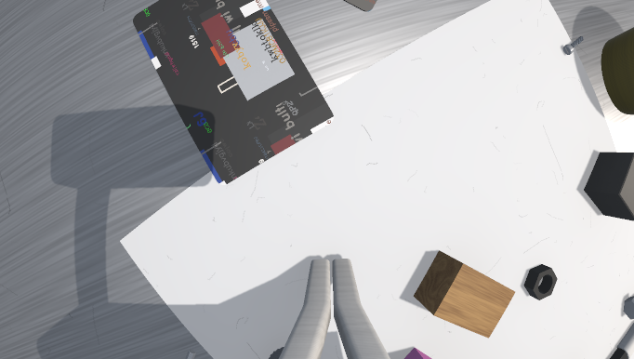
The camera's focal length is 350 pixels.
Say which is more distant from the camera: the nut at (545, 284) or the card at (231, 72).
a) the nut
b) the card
a)
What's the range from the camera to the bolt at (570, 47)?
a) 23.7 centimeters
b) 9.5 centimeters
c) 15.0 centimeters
c)
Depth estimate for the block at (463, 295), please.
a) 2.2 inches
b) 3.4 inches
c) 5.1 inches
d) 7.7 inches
c)
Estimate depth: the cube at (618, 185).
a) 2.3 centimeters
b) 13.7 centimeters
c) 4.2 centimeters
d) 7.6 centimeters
b)
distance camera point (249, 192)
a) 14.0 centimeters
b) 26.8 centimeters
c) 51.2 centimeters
a)
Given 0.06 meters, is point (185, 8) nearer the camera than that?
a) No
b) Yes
a)
